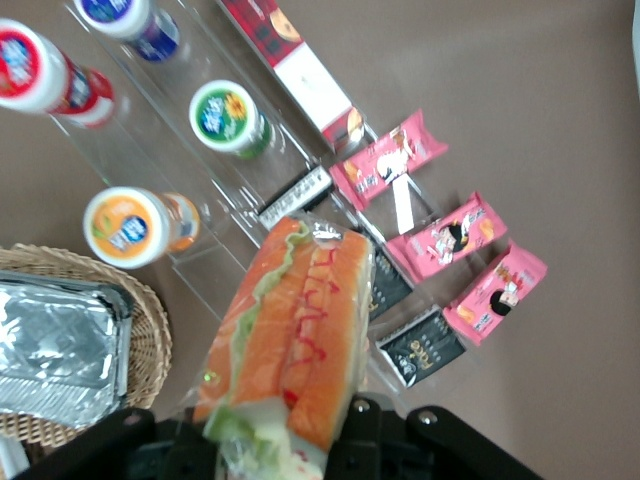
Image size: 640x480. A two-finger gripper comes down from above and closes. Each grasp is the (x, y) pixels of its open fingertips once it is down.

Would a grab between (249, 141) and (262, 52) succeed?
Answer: No

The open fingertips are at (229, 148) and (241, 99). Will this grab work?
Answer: No

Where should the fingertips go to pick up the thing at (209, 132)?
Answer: [[208, 158], [258, 87]]

